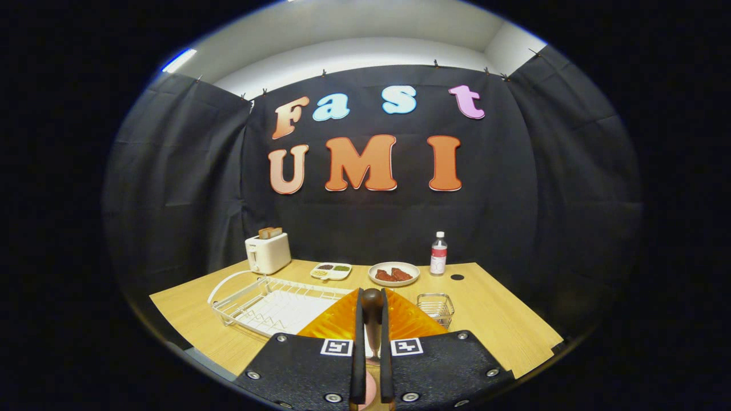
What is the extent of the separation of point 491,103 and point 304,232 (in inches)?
52.45

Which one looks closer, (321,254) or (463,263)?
(463,263)

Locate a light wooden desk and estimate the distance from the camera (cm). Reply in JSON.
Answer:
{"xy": [502, 319], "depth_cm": 28.3}

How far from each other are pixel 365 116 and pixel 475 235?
0.85m

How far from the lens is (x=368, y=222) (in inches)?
33.14

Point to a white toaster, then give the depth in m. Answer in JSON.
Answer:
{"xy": [267, 253], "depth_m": 0.613}

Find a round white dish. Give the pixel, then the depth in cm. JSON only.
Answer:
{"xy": [394, 273], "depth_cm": 64.9}

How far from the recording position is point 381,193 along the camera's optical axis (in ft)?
2.71

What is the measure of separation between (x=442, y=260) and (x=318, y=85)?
127.8 cm

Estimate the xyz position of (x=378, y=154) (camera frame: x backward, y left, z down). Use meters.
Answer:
(-0.822, -0.036, -0.304)

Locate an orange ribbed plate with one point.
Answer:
[408,319]

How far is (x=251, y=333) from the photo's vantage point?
0.832 ft

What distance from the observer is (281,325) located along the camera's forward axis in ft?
1.06

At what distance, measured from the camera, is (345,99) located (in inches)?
33.38

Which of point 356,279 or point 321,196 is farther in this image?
point 321,196

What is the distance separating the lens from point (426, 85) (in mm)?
772

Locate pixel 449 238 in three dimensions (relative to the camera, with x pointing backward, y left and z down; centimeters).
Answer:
(-78.4, -35.4, 13.5)

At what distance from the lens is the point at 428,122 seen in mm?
779

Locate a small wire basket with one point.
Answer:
(436, 309)

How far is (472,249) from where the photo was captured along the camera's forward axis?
2.510ft

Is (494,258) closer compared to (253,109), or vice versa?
(494,258)

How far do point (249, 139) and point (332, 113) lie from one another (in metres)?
0.61

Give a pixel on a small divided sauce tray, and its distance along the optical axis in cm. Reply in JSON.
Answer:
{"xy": [331, 270], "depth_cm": 69.1}
